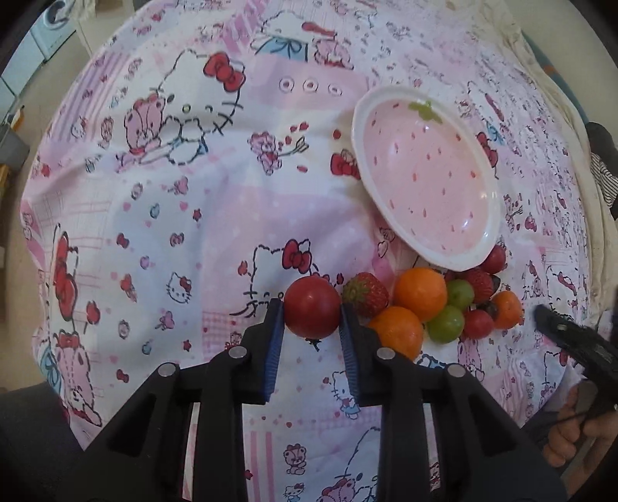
Operator: Tell me the distance between the camera and the strawberry @ (367, 295). In m, please.
Robot: about 0.149 m
Operator: Give me the range from the camera to the small red tomato @ (312, 302). In m, please.
Robot: about 0.109 m
Operator: Tell me how far into the scene the pink strawberry-pattern plate sits, measured from the camera. In m, please.
Robot: about 0.217 m
Operator: Estimate the small red tomato @ (312, 302)'s real width, not how big it looks in the image. In m, please.
Robot: about 0.027 m
Operator: From where this photo was taken, how far away is the patterned cloth @ (194, 180)? In m, please.
Robot: about 0.131 m
